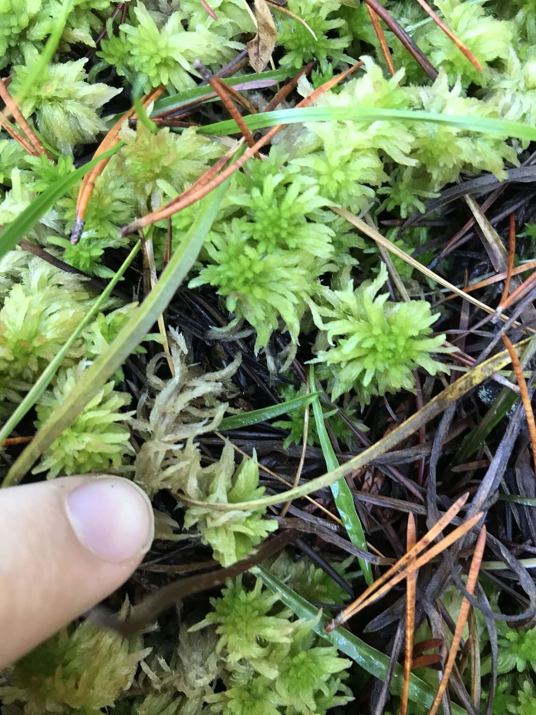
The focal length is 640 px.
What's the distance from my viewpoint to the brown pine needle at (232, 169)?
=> Estimated at 8.5 cm.
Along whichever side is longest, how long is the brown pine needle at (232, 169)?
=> That's around 4.0 cm.
